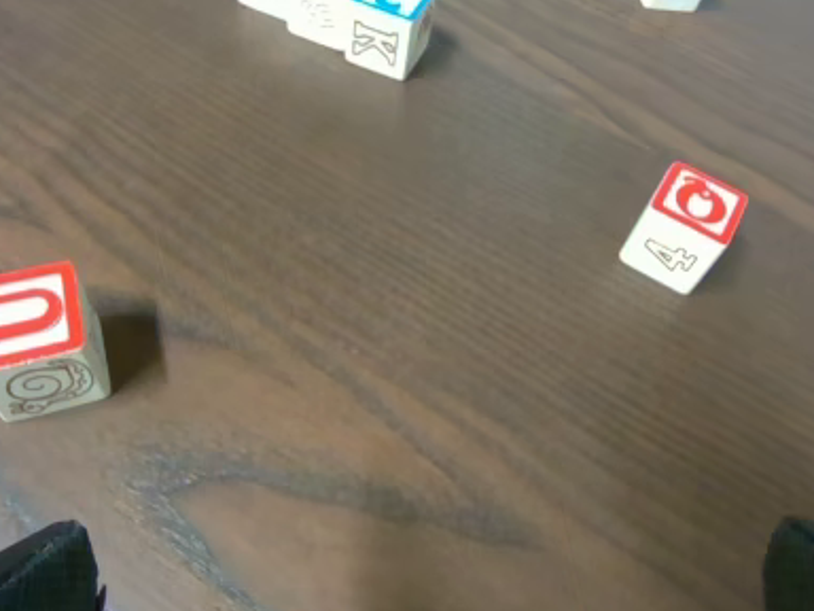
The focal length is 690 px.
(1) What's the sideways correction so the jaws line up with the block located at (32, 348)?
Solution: 4.0 inches to the left, roughly.
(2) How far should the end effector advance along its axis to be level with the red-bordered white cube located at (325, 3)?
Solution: I'd say 9.7 inches.
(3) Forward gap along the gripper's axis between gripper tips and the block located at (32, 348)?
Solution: 3.4 inches or so.
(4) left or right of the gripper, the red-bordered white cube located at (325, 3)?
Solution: Left for the red-bordered white cube located at (325, 3).
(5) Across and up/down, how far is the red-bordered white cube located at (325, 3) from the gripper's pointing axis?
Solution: Move 1.6 inches to the left and 2.9 inches up.
